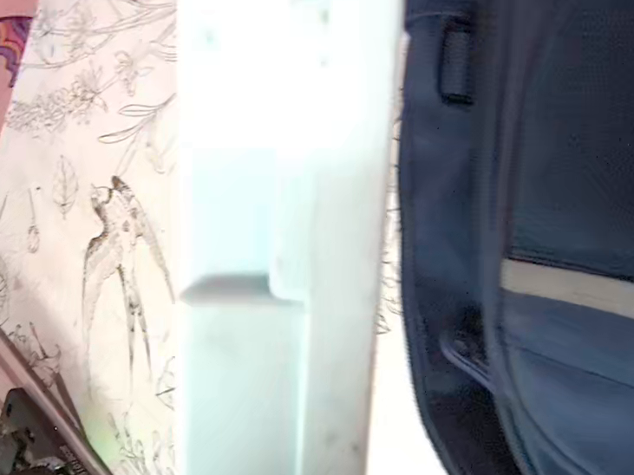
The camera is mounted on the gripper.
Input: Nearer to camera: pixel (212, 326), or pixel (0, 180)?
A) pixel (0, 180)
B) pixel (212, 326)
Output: B
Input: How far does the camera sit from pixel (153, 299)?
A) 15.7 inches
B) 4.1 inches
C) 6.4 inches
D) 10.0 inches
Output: A
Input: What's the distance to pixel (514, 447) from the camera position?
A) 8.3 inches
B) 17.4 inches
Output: A
